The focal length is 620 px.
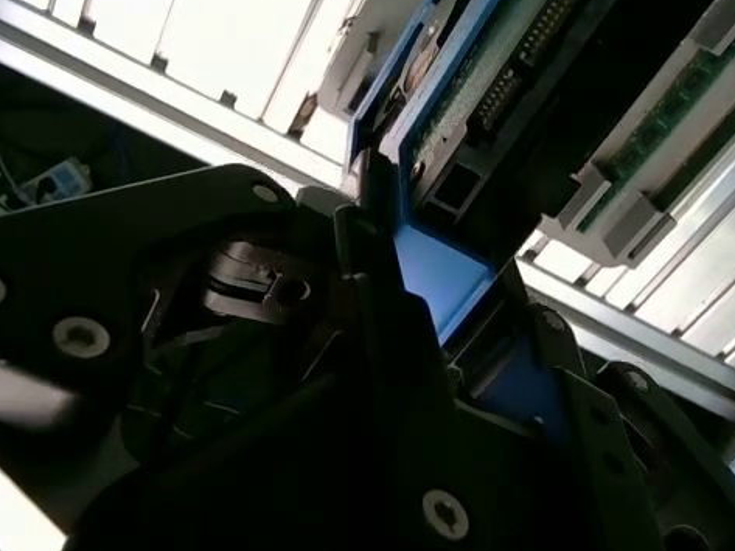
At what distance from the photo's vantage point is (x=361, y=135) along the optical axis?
210 millimetres

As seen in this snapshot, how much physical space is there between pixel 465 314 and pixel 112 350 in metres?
0.078

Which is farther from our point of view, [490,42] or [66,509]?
[490,42]

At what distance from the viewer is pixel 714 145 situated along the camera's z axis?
1.047 ft

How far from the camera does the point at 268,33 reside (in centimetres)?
31.3

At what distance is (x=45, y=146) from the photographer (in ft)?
4.006

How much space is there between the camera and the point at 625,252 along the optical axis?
1.114 ft

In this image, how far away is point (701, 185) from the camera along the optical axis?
350mm

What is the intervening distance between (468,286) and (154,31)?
26.2 cm

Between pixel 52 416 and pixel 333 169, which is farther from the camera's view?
pixel 333 169

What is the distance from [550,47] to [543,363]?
58 millimetres

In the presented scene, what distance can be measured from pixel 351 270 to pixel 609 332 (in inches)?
13.91

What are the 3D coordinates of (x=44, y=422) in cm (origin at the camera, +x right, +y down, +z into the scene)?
(-3.4, 1.6, 6.5)

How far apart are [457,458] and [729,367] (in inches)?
16.63

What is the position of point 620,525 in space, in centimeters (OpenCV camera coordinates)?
(3.1, 3.1, 7.6)

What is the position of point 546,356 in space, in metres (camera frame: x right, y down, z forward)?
(0.033, 0.015, 0.112)

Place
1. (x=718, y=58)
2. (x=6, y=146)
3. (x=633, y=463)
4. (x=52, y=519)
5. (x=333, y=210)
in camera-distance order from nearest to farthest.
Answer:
(x=52, y=519), (x=633, y=463), (x=333, y=210), (x=718, y=58), (x=6, y=146)

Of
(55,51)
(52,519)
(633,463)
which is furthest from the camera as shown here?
(55,51)

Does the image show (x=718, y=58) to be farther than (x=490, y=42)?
Yes

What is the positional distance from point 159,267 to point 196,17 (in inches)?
10.36

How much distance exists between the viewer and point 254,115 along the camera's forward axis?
337 mm

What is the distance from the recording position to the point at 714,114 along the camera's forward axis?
0.318 metres

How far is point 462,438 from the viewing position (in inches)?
3.06
